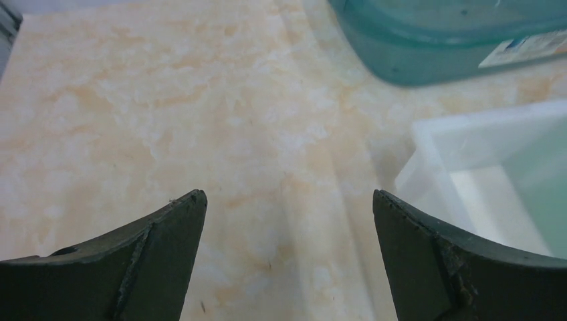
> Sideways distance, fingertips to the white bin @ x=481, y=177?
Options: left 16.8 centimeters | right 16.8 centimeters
right 16.8 centimeters
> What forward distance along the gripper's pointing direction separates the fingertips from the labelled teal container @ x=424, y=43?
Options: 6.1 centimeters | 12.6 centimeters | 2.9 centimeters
12.6 centimeters
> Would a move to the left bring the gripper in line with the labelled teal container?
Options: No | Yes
No
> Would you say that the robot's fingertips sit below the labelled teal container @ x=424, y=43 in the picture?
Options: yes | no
yes
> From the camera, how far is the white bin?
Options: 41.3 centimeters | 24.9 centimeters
24.9 centimeters
